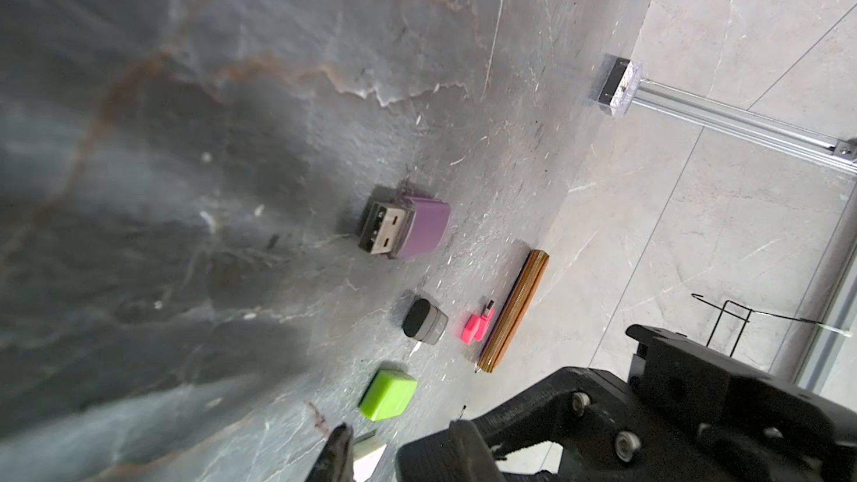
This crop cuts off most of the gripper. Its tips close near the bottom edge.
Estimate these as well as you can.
1. In the gripper's own frame, what is the left/right and up/down move toward the purple drive at (424, 229)?
1: 0.6 centimeters to the right / 3.4 centimeters down
2: 0.6 centimeters to the right / 3.4 centimeters up
2
2. how far do the fingers have to go forward to get to the purple drive at (424, 229)
1: 1.8 centimeters
2: 1.1 centimeters
3: 2.8 centimeters
4: 4.5 centimeters
4
